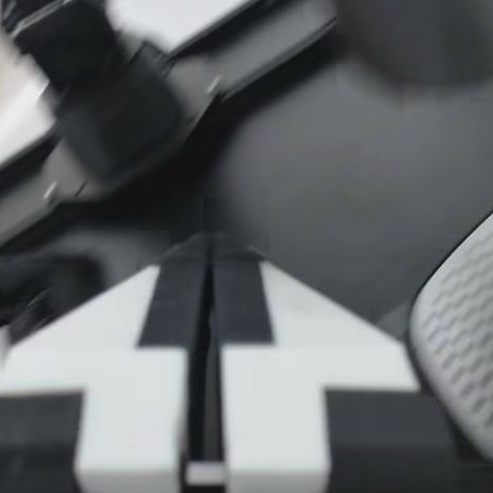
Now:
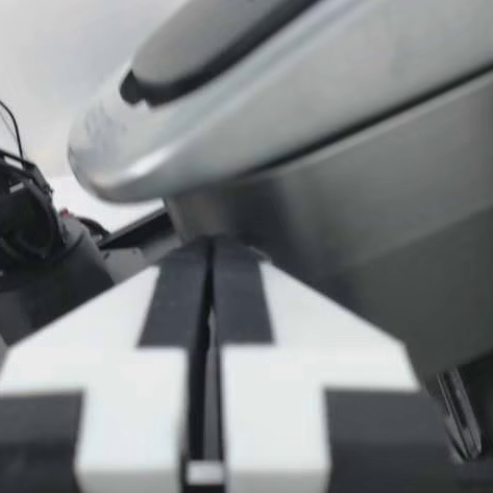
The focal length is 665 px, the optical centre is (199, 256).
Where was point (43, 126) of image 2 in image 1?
out of view
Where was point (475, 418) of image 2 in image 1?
out of view
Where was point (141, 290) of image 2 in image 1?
on the gripper
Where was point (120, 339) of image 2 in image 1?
on the gripper
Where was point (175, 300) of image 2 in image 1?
on the gripper
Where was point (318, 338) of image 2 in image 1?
on the gripper
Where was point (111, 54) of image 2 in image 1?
out of view
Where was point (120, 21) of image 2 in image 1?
out of view
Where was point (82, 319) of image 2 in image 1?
on the gripper
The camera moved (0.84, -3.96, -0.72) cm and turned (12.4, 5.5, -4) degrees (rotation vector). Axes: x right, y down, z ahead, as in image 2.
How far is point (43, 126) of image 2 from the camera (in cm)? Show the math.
In image 1: out of view, so can't triangulate
Estimated depth ≈ 92.9 cm
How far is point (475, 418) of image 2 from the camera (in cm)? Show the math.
In image 1: out of view, so can't triangulate
Estimated depth ≈ 32.6 cm
